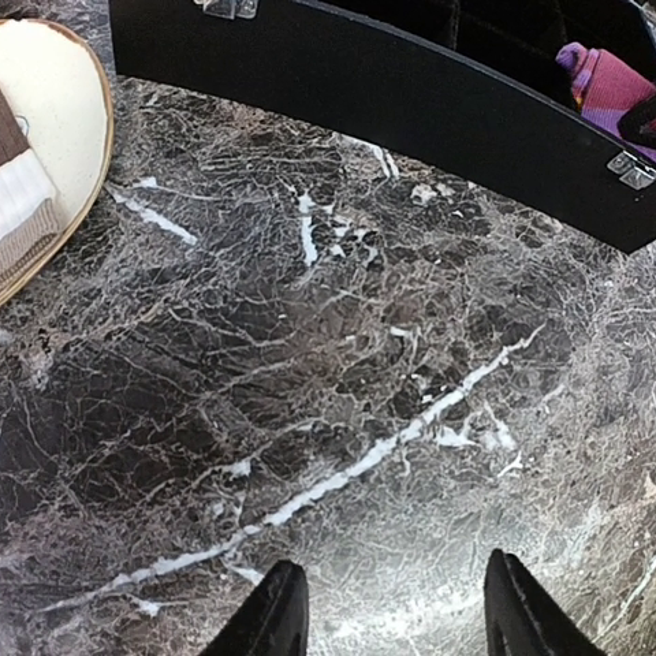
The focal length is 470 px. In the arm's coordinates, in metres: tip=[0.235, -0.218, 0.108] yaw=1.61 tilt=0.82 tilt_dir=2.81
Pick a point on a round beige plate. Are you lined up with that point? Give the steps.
Round beige plate: at (49, 74)
Where the gripper would land, going straight down: (306, 533)
Offset right in the image ≈ -0.156 m
Offset up in the image ≈ 0.205 m
Image right, in the arm's axes = (cos(yaw), sin(yaw)) = (cos(1.61), sin(1.61)) = (-0.039, 0.999)
Image up, in the arm's axes = (-sin(yaw), cos(yaw)) = (-0.999, -0.039)
Move = offset right × image right + offset up × image up = -0.156 × (-0.039, 0.999) + 0.205 × (-0.999, -0.039) = (-0.199, -0.164) m
Goal = tip + move = (0.235, -0.218) + (-0.199, -0.164) = (0.036, -0.382) m
Distance to move = √((-0.199)² + (-0.164)²) = 0.258 m
Lined up (within 0.02 m)? 0.258 ≥ 0.02, so no
